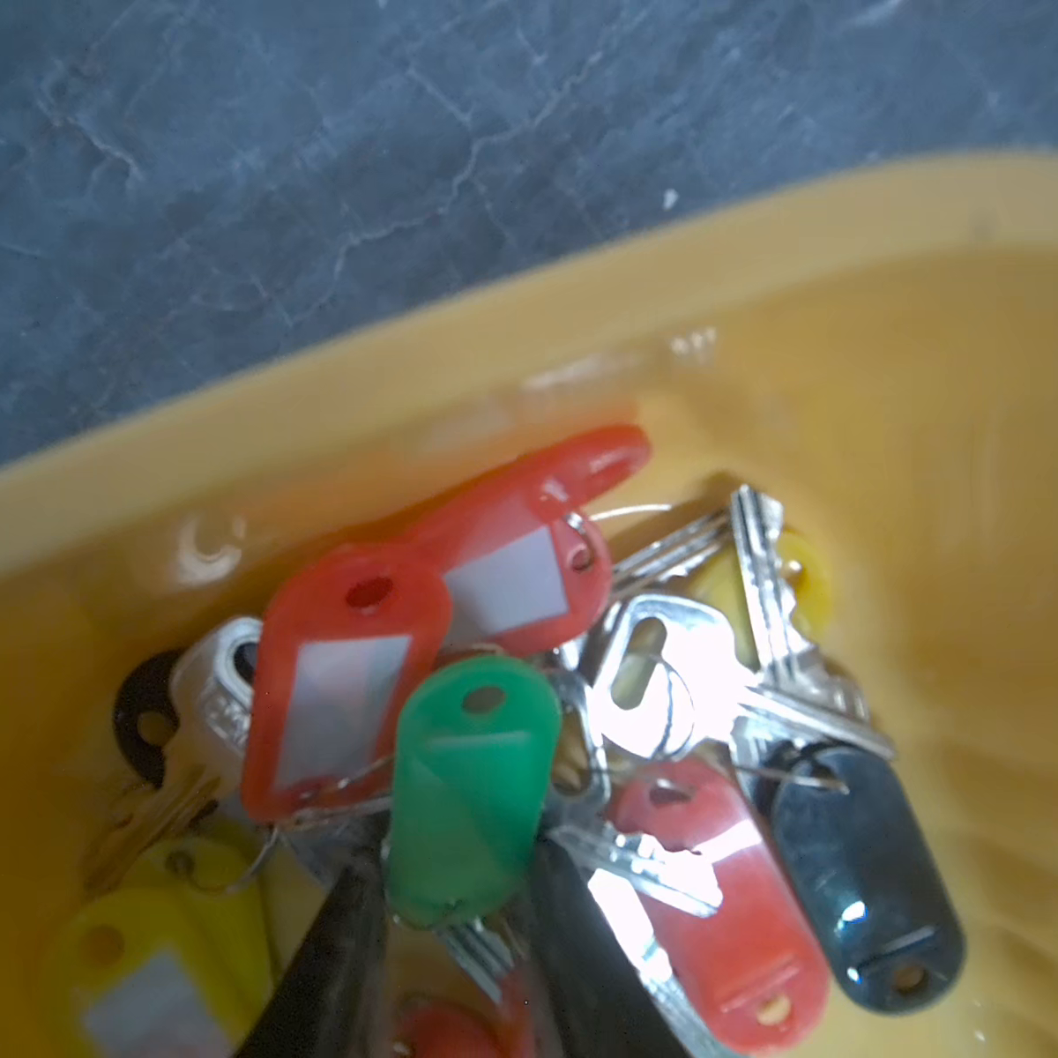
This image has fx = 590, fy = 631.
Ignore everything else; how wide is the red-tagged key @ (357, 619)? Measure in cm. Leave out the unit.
2.1

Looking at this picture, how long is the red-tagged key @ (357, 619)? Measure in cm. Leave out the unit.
4.1

